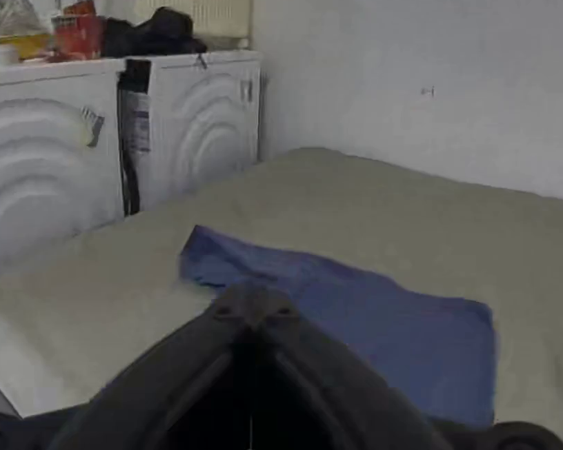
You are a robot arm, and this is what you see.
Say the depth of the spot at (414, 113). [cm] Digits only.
127.2

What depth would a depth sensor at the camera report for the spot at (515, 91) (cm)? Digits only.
107.8

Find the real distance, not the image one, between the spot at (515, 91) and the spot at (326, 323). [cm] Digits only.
101.7

